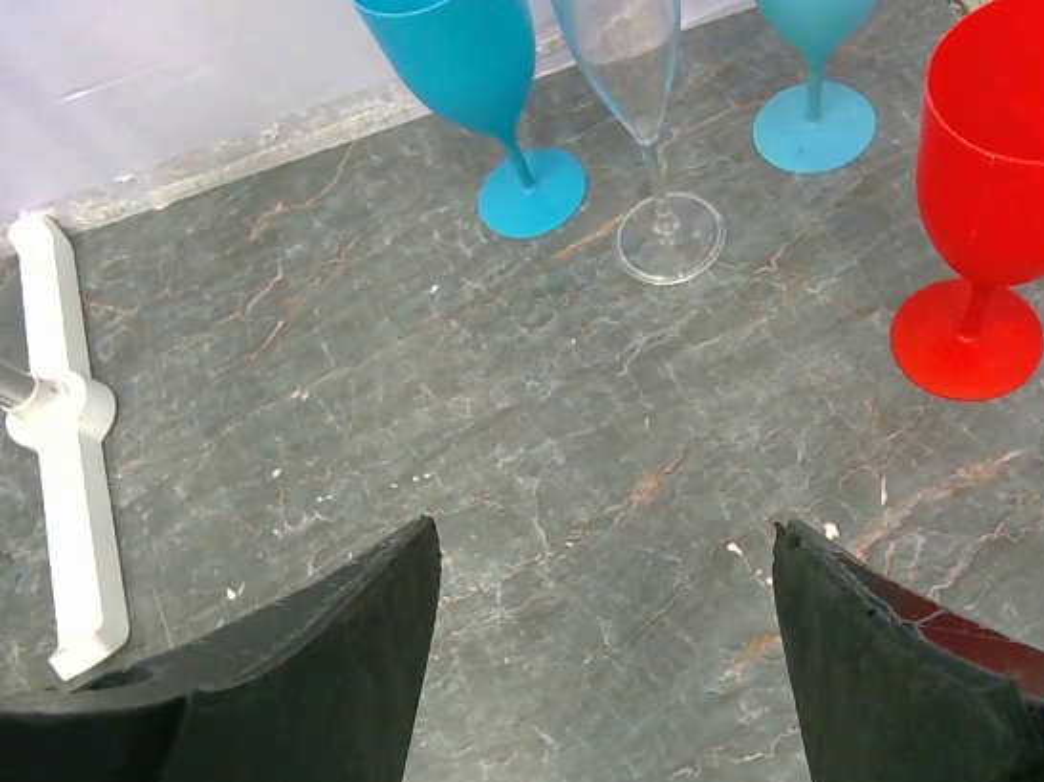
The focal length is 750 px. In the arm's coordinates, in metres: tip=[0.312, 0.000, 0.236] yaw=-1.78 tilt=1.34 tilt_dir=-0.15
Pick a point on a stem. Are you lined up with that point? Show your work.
Stem: pixel (664, 220)
Spot straight below the gripper: (710, 700)
Offset right in the picture ≈ -0.011 m
Offset up in the picture ≈ 0.283 m
Picture right, in the arm's axes = (cos(yaw), sin(yaw)) = (cos(-1.78), sin(-1.78)) = (-0.208, -0.978)
Picture up, in the arm's axes = (-sin(yaw), cos(yaw)) = (0.978, -0.208)
Move = offset right × picture right + offset up × picture up = -0.011 × (-0.208, -0.978) + 0.283 × (0.978, -0.208) = (0.279, -0.048) m
Goal = tip + move = (0.312, 0.000) + (0.279, -0.048) = (0.591, -0.048) m
Distance to move = √(0.279² + (-0.048)²) = 0.283 m
Lined up (within 0.02 m)? 0.283 ≥ 0.02, so no
